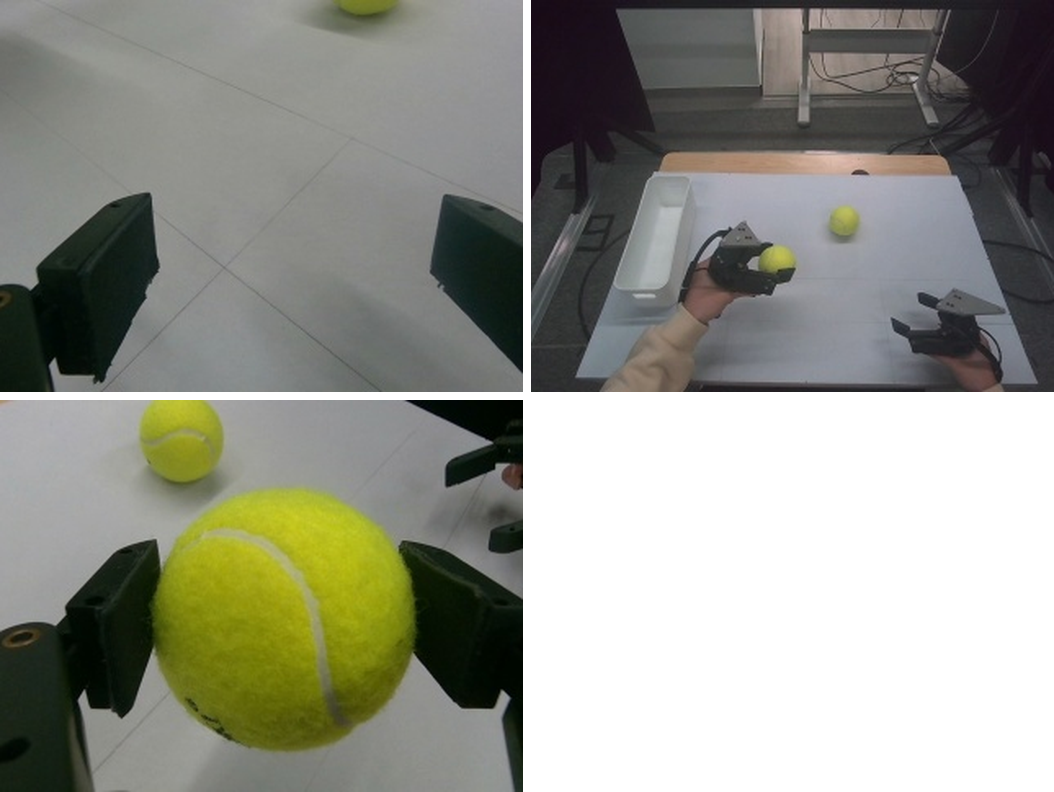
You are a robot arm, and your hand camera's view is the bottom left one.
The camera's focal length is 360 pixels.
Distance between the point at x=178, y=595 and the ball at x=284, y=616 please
2.7 centimetres.
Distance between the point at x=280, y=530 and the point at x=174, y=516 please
21.5 centimetres.
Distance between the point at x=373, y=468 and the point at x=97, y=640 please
35.3 centimetres.
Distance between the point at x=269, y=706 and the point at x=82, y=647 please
4.3 centimetres.
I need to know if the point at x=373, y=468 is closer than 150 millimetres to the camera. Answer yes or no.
No.
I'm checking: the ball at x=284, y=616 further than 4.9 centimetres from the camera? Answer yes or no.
Yes.
